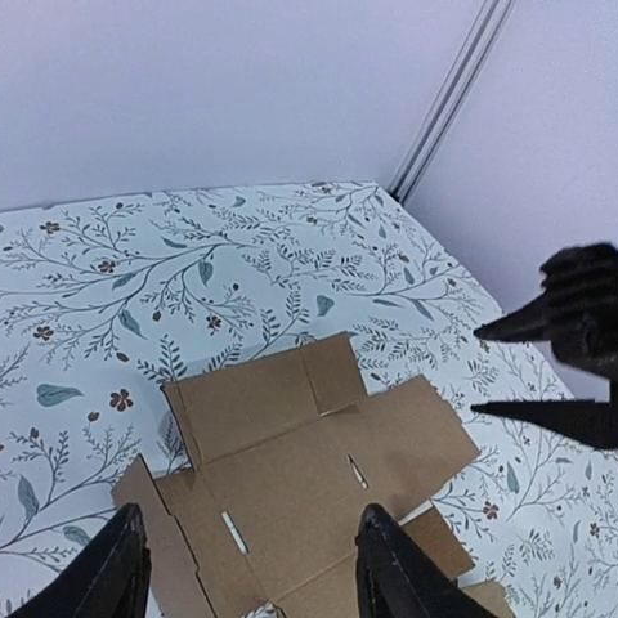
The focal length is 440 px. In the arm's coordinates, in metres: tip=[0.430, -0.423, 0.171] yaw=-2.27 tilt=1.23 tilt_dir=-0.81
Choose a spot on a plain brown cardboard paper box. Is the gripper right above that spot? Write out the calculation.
Plain brown cardboard paper box: pixel (273, 457)
Spot straight below the gripper: (171, 588)
Offset right in the image ≈ 0.071 m
Offset up in the image ≈ 0.102 m
Image right, in the arm's axes = (cos(yaw), sin(yaw)) = (cos(-2.27), sin(-2.27)) = (-0.644, -0.765)
Image up, in the arm's axes = (-sin(yaw), cos(yaw)) = (0.765, -0.644)
Move = offset right × image right + offset up × image up = 0.071 × (-0.644, -0.765) + 0.102 × (0.765, -0.644) = (0.032, -0.120) m
New position = tip + move = (0.430, -0.423) + (0.032, -0.120) = (0.462, -0.543) m
Length of the move = √(0.032² + (-0.120)²) = 0.124 m
Lined up (within 0.02 m)? 0.124 ≥ 0.02, so no
